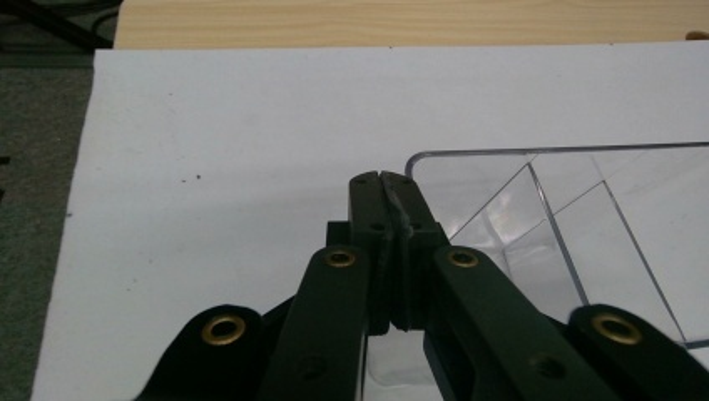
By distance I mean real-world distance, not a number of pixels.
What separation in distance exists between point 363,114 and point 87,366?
19.6 cm

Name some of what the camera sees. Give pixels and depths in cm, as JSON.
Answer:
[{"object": "organiser", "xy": [586, 218], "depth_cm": 22.6}]

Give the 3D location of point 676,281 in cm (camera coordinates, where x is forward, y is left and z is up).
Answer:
(21.2, -18.9, -4.8)

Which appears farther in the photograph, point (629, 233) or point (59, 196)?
point (59, 196)

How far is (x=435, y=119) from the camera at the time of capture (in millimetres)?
247

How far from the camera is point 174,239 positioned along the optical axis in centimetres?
18.6

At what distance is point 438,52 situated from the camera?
279 millimetres

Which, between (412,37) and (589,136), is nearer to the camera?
(589,136)

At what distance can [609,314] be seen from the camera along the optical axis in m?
0.062

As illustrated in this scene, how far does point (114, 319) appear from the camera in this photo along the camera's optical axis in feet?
0.540

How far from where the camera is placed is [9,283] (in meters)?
0.723

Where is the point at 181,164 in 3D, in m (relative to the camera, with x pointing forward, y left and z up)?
(0.206, 0.098, 0.021)

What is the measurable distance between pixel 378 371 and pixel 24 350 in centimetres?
83.8

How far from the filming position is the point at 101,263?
17.5cm

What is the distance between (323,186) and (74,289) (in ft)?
0.430

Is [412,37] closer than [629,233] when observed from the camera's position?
No

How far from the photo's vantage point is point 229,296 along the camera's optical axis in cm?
17.6

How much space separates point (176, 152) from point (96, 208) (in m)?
0.049
